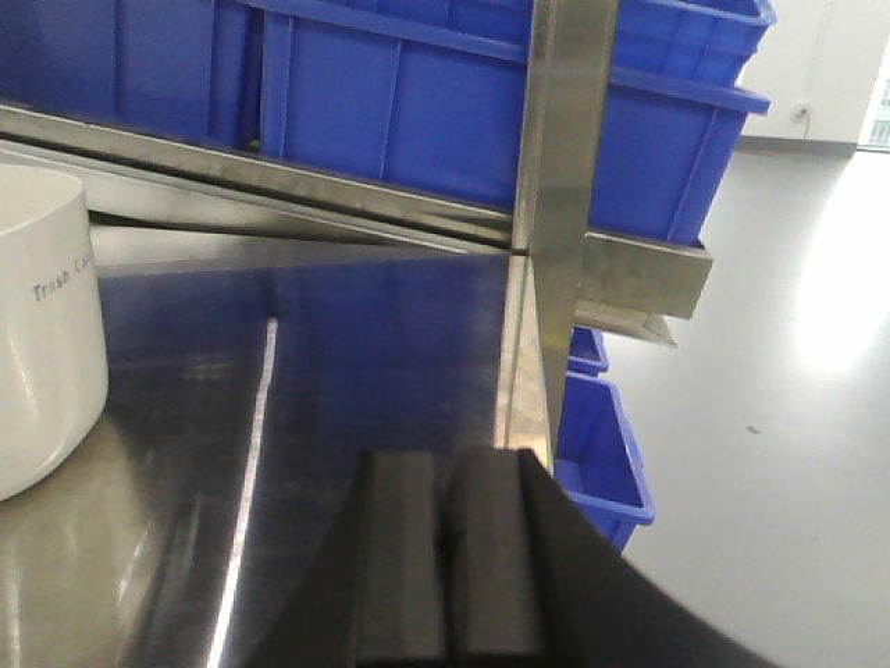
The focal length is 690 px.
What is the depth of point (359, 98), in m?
0.630
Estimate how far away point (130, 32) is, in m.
0.679
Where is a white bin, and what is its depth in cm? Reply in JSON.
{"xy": [42, 350], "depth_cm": 29.0}
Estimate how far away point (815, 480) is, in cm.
162.8
